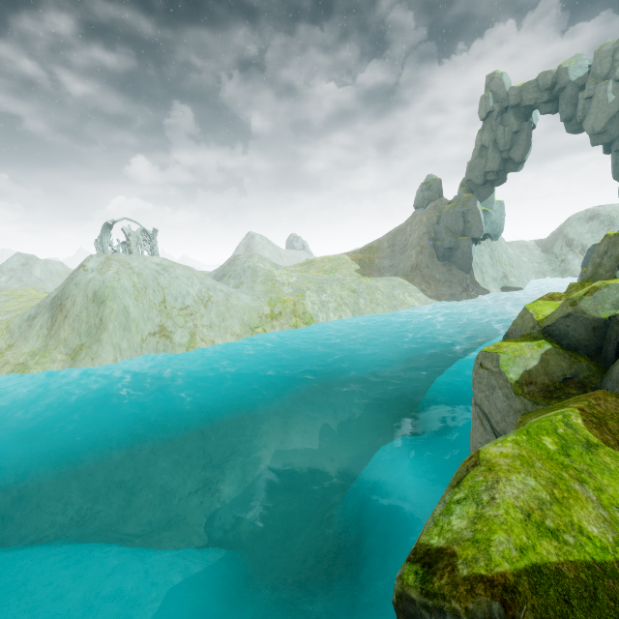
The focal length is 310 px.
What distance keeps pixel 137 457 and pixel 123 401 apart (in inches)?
188

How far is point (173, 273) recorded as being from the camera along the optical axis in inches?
1195

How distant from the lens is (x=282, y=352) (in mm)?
30031

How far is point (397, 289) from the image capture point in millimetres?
41562

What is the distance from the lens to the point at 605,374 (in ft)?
27.5

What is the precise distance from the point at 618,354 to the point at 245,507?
19.7m

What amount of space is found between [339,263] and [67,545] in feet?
148

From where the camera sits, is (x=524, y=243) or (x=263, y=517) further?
(x=524, y=243)

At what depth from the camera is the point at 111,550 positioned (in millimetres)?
11305

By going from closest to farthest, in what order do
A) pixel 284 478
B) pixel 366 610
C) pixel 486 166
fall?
pixel 366 610
pixel 284 478
pixel 486 166

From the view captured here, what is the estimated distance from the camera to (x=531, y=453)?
4.67 metres

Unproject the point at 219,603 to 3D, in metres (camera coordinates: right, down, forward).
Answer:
(-2.96, 9.62, 10.14)

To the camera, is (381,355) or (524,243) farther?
(524,243)

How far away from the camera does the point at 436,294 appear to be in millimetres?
42781

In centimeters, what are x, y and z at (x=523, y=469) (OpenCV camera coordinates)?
(303, 226, 438)

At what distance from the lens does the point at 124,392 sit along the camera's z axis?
24500 mm

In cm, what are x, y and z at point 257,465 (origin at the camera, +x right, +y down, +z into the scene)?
(-342, 1032, 2045)

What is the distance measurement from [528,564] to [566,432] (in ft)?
9.26

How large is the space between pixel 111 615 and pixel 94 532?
8.17 meters

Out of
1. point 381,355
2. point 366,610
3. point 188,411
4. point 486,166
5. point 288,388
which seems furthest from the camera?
point 486,166

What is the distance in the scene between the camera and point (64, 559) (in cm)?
1095

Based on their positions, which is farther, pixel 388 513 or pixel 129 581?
pixel 388 513

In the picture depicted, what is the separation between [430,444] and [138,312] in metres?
25.0
